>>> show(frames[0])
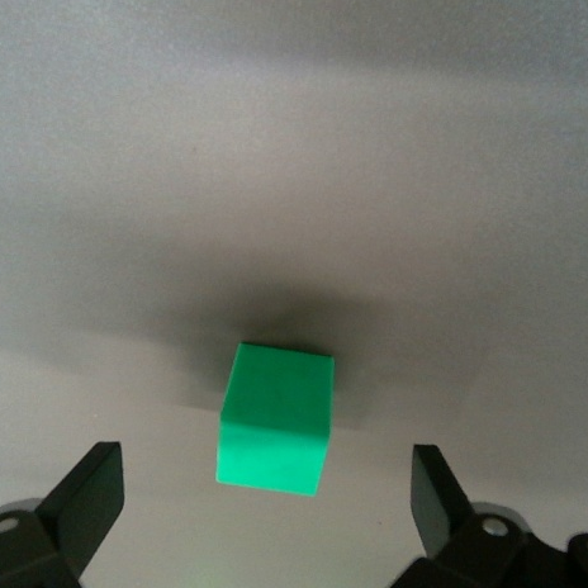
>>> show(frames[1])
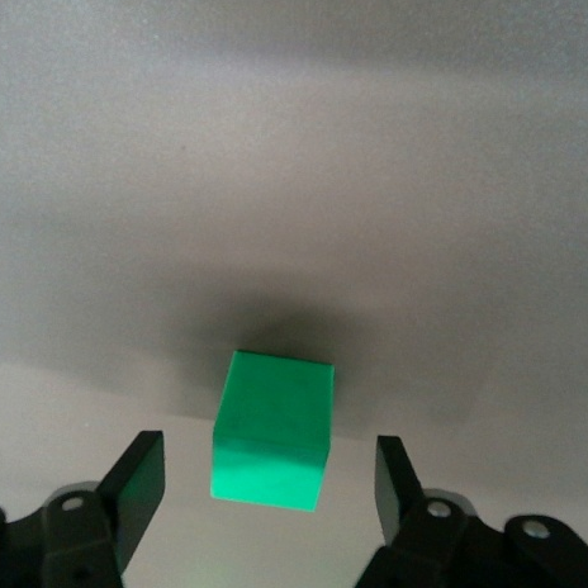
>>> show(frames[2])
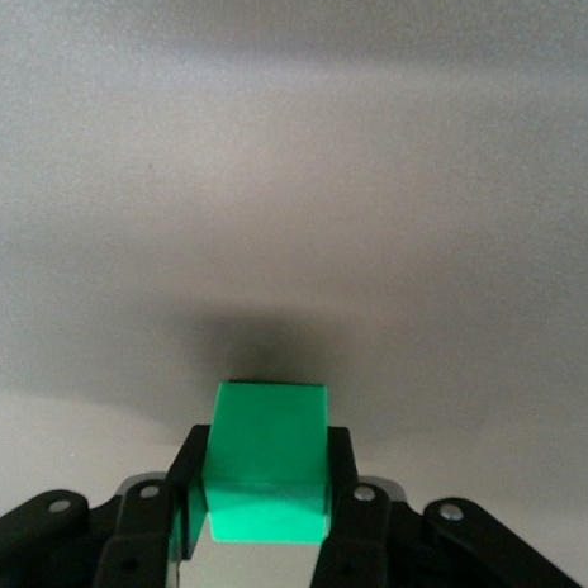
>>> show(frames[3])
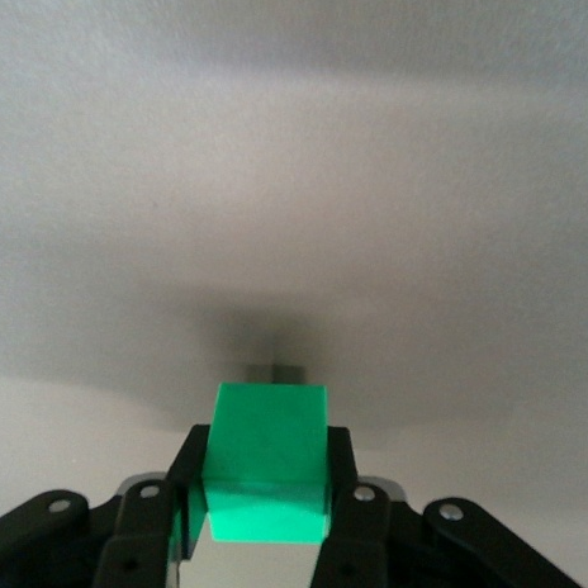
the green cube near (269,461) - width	1.3 inches
